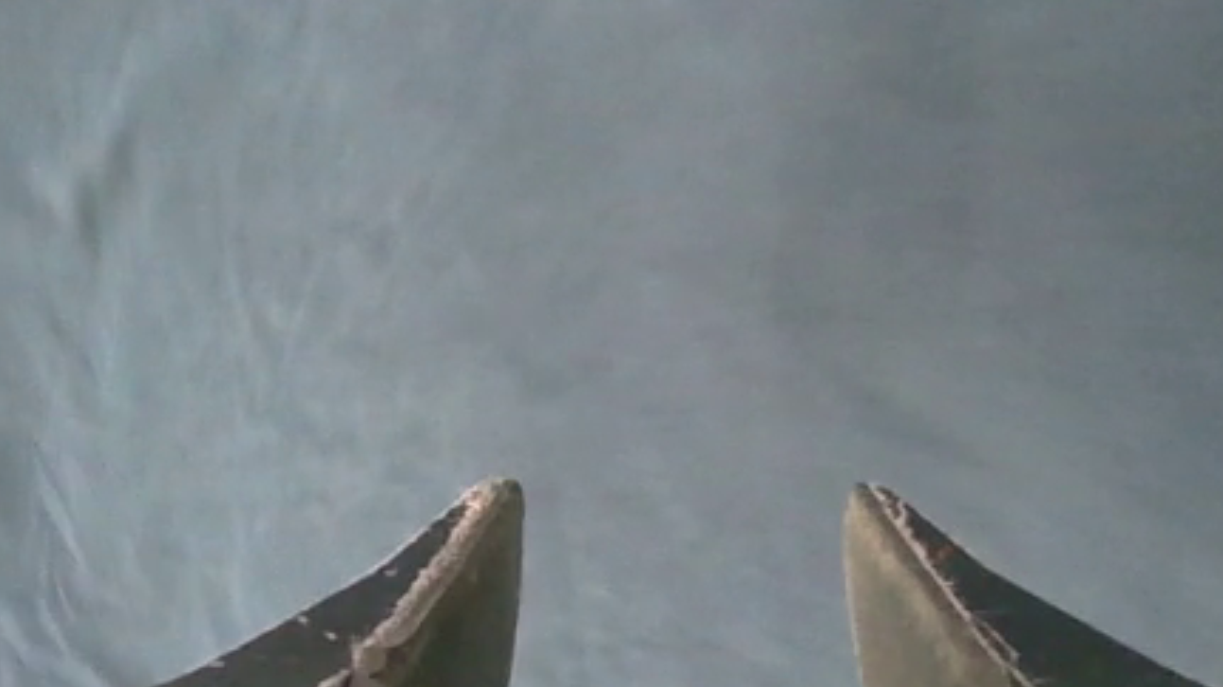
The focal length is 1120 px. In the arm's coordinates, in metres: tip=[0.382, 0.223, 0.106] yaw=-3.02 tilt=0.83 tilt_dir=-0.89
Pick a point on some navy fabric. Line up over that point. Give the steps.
Navy fabric: at (696, 100)
Spot straight below the gripper: (910, 377)
Error right in the image ≈ -0.049 m
Error up in the image ≈ 0.056 m
Image right, in the arm's axes = (cos(yaw), sin(yaw)) = (cos(-3.02), sin(-3.02)) = (-0.993, -0.121)
Image up, in the arm's axes = (-sin(yaw), cos(yaw)) = (0.121, -0.993)
Move = error right × image right + error up × image up = -0.049 × (-0.993, -0.121) + 0.056 × (0.121, -0.993) = (0.055, -0.050) m
Target = tip + move = (0.382, 0.223) + (0.055, -0.050) = (0.437, 0.173) m
Distance to move = √(0.055² + (-0.050)²) = 0.074 m
Lined up already (within 0.02 m)? 0.074 ≥ 0.02, so no
